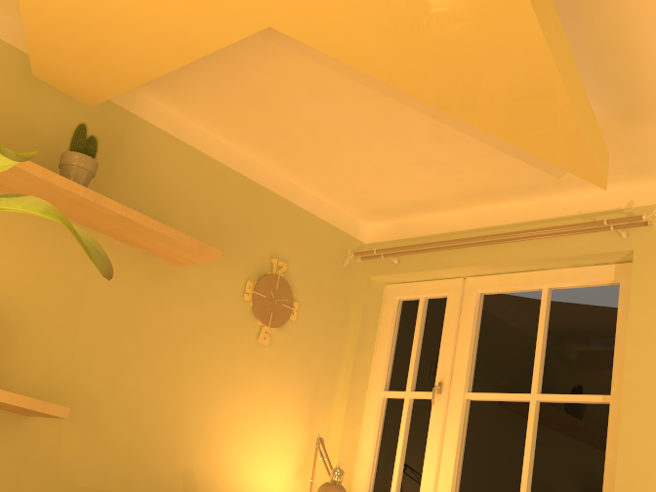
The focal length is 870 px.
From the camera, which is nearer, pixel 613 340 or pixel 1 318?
pixel 1 318

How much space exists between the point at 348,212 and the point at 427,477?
1467 millimetres

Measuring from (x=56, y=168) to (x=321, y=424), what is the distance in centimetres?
189

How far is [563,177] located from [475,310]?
834mm

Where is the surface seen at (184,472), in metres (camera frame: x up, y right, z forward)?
(-1.00, -0.64, 3.77)

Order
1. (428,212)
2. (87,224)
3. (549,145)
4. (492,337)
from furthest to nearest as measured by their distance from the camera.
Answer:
1. (428,212)
2. (492,337)
3. (87,224)
4. (549,145)

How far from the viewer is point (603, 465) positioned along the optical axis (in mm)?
3632

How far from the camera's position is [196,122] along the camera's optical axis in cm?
399

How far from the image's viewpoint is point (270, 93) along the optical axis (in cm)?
361

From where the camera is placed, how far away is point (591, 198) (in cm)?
397

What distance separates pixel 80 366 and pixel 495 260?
2.00 metres

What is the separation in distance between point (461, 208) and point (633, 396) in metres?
1.33

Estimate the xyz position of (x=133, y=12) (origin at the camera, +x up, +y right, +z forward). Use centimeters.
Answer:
(74, -62, 275)

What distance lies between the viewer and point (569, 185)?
3953 mm

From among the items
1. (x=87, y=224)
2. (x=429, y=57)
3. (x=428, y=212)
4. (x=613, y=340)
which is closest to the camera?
(x=429, y=57)

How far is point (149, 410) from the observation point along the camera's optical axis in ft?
12.1

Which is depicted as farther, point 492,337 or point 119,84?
point 492,337

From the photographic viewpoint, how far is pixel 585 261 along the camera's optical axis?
13.0 ft

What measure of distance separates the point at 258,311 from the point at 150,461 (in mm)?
898

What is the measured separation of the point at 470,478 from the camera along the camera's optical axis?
403 centimetres

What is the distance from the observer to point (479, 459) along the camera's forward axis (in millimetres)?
4037

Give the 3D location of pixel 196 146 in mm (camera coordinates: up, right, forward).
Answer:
(458, -609, 4022)
